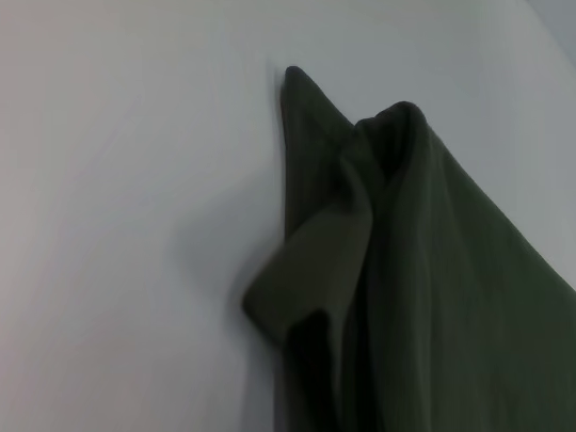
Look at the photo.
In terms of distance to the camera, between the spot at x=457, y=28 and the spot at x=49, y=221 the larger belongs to the spot at x=457, y=28.
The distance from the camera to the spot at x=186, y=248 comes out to 207 mm.
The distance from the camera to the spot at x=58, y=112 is 191 mm.
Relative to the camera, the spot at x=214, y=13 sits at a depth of 285 mm.
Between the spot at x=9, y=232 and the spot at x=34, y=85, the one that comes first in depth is the spot at x=9, y=232.
